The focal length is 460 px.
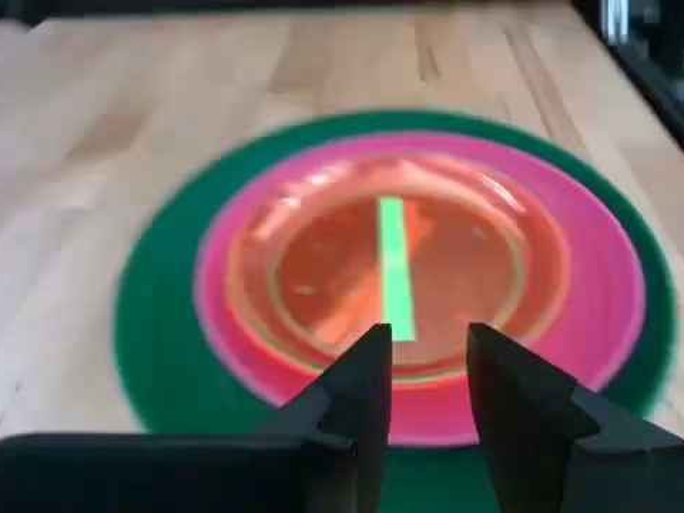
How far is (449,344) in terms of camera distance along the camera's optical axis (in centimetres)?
19.7

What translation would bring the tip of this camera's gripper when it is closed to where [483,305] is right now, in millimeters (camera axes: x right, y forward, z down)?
(46, 104, 3)

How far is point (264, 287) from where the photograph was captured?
217 mm

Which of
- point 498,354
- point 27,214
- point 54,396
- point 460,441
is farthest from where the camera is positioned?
point 27,214

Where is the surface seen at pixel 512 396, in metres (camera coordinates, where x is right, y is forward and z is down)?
(0.028, 0.074, 0.023)

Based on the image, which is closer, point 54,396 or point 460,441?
point 460,441

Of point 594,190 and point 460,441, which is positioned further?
point 594,190

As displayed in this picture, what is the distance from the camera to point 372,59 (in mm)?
460

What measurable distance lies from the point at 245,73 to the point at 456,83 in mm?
203

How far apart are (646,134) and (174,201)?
34.3 centimetres

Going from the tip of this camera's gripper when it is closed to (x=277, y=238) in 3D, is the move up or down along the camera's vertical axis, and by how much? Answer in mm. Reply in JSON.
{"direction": "up", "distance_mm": 29}

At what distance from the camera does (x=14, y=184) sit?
356mm

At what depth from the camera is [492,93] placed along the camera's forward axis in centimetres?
39.6

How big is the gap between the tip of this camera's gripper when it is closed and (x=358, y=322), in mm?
100

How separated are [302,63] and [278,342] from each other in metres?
0.36

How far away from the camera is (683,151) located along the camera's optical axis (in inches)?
12.74

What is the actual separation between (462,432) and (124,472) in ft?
0.45

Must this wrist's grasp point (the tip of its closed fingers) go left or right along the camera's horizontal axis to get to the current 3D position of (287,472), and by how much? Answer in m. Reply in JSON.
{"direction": "left", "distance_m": 0.024}

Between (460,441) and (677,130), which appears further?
(677,130)

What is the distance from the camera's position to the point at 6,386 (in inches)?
9.35

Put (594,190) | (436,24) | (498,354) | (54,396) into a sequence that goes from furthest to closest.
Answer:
1. (436,24)
2. (594,190)
3. (54,396)
4. (498,354)

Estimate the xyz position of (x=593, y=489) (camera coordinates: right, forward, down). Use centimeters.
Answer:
(2.9, 5.0, 2.7)

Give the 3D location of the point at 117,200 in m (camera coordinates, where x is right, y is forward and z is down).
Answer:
(-0.154, 0.334, -0.039)

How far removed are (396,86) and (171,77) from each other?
0.719ft

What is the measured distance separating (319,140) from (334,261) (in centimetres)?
9.2

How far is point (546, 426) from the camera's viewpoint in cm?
6.2

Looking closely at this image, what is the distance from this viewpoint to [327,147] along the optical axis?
26.8 cm
